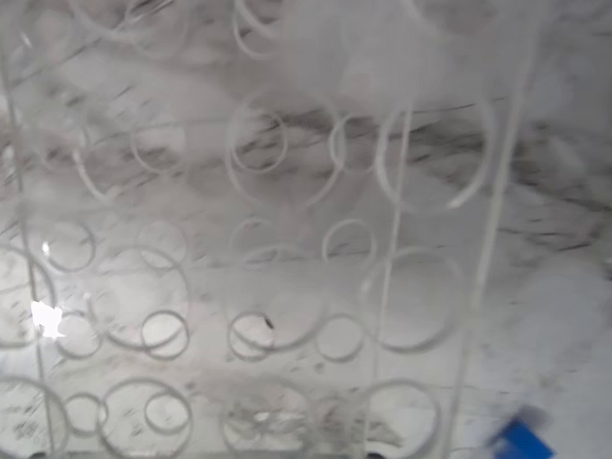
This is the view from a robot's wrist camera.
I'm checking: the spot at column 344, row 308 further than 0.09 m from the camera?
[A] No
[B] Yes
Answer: B
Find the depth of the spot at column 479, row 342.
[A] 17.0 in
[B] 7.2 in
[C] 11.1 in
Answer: B
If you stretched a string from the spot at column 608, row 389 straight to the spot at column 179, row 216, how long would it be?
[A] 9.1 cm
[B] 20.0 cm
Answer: B
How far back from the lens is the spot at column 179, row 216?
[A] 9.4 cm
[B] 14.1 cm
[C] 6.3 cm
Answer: B
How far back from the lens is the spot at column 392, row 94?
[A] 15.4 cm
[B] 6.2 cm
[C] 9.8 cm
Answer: A
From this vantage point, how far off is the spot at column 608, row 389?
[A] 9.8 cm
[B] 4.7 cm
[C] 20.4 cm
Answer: C
